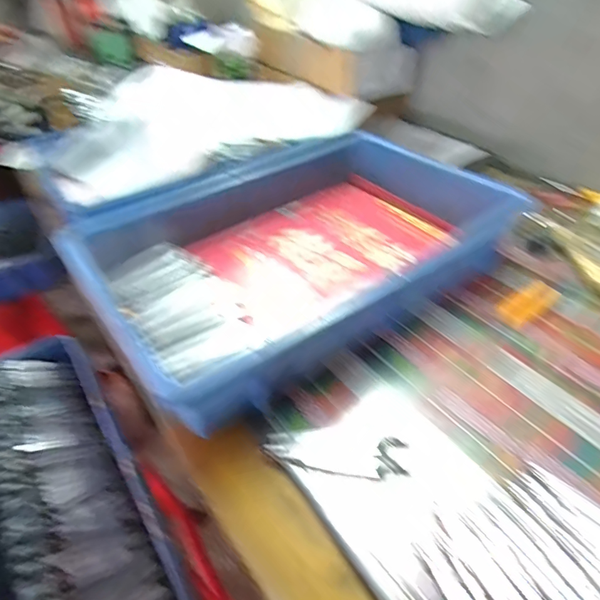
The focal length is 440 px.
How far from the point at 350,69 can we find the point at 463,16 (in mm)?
187

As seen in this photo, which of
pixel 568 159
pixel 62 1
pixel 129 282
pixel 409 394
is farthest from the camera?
pixel 62 1

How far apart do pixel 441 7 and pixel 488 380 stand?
20.18 inches

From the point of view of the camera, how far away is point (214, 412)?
12.92 inches

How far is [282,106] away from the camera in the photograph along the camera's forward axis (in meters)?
0.987

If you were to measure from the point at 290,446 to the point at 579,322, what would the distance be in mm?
309

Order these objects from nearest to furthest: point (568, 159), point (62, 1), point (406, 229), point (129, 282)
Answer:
point (129, 282) → point (406, 229) → point (568, 159) → point (62, 1)

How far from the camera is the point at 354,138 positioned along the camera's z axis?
24.36 inches

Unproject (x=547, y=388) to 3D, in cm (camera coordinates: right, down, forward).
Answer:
(21.4, 7.7, 38.4)

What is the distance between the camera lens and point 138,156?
907 millimetres

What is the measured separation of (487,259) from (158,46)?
1.143 meters

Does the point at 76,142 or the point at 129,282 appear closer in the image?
the point at 129,282

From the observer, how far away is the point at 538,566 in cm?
27.0

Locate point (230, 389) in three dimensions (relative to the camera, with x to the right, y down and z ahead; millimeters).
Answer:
(-51, 65, 323)

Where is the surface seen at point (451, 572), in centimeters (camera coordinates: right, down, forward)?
(9.5, 17.0, 27.7)

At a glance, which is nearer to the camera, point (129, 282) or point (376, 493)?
point (376, 493)

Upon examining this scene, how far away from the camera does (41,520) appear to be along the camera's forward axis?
418 mm

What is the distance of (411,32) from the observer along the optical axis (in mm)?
655

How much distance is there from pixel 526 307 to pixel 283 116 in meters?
0.755

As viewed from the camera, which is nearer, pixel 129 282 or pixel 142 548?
pixel 142 548

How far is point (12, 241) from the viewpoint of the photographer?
2.854 ft

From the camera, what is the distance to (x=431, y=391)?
0.384 m

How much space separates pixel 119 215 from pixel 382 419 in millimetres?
365
